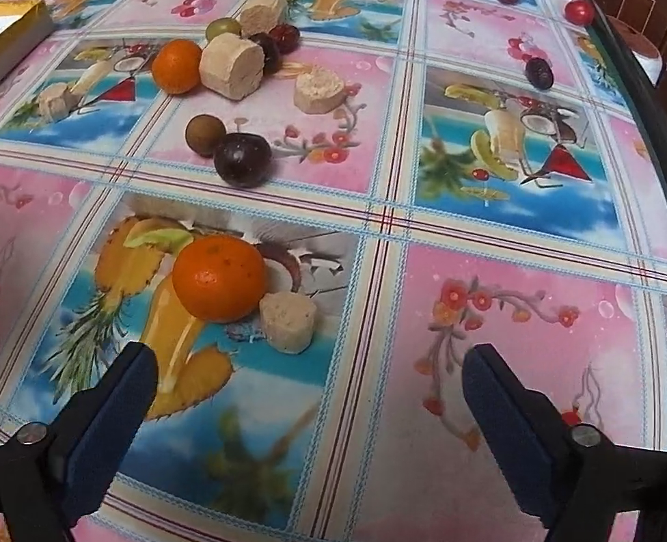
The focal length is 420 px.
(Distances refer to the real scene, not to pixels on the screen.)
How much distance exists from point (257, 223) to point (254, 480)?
0.110m

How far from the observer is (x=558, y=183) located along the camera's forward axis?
8.17 inches

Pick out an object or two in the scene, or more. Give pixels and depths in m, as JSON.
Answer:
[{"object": "red fruit", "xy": [579, 11], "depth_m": 0.310}, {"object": "pale cut chunk", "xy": [287, 321], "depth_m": 0.149}]

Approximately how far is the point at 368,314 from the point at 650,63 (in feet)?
3.772

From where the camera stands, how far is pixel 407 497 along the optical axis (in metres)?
0.130

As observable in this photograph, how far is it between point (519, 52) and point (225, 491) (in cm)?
34.3

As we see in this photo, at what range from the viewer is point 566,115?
239mm

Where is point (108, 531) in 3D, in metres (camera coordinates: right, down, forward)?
(-0.077, 0.096, 0.113)

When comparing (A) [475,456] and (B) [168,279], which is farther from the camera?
(B) [168,279]

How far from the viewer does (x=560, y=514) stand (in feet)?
0.178

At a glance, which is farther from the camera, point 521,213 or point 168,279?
point 521,213

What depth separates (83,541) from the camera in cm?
10.9

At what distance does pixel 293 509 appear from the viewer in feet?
0.413

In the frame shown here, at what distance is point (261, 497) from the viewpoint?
5.01 inches

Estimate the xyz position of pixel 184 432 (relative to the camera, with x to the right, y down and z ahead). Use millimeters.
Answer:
(-53, 59, 137)

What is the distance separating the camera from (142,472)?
127 millimetres

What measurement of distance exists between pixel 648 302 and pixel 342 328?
0.158 meters

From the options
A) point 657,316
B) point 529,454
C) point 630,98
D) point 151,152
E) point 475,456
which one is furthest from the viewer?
point 630,98
